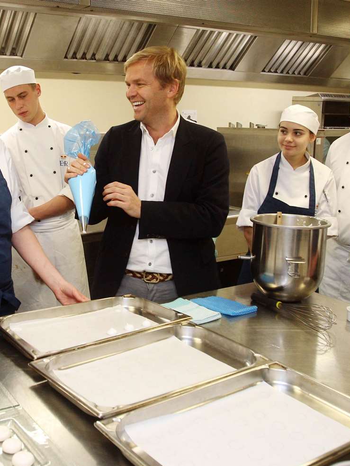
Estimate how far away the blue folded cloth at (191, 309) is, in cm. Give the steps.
Endpoints: (161, 304), (222, 316)
Actual size ≈ 22.2 cm
Size in the image = √((222 − 161)² + (316 − 304)²) = 62 px
Focal length ≈ 530 px
Distance = focal length × actual size ÷ size in the image = 530 × 22.2 ÷ 62 = 189.8 cm
